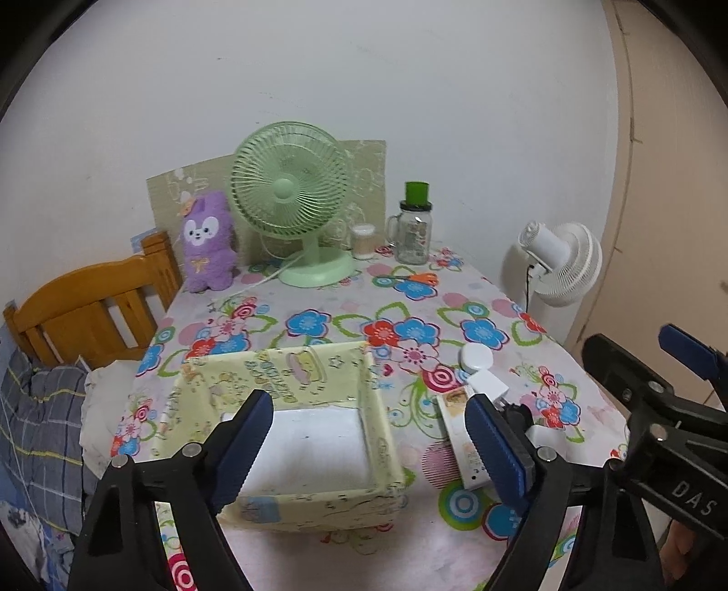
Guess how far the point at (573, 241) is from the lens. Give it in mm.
roughly 661 millimeters
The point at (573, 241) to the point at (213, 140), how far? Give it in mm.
roughly 1011 millimeters
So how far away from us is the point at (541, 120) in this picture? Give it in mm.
roughly 593 millimeters
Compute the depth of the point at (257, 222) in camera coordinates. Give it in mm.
roughly 452 millimeters
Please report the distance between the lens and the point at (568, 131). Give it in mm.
roughly 620 millimeters
